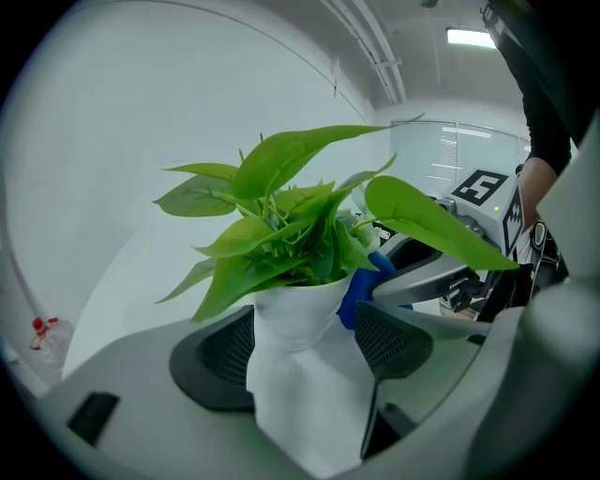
<question>How far from the camera would you say point column 384, row 142 is, in cm? Return JSON.</question>
<answer>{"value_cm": 175.6}</answer>
<question>Compared with point column 414, row 135, is point column 222, row 126 farther from the camera? Return JSON.</question>
<answer>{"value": false}</answer>
<question>Is point column 382, row 152 nearer to the camera than point column 196, row 237, or the other way round? Return JSON.</question>
<answer>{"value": "point column 196, row 237"}</answer>
